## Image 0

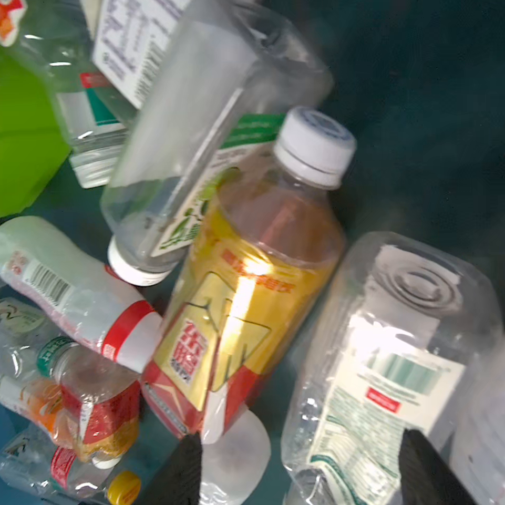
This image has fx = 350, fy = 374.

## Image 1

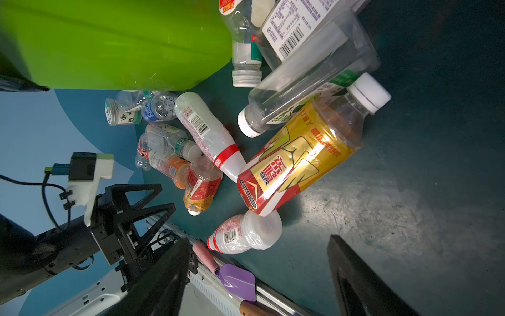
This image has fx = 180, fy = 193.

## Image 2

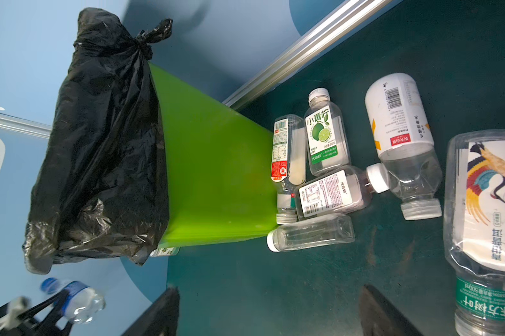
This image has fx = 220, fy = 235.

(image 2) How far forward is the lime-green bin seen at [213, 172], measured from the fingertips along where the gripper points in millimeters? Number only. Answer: 253
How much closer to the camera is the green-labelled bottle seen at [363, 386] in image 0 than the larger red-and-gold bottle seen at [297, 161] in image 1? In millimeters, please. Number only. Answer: 38
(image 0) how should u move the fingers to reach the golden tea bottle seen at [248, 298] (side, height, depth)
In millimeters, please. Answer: 17 to the left, then 2 up, then 65 forward
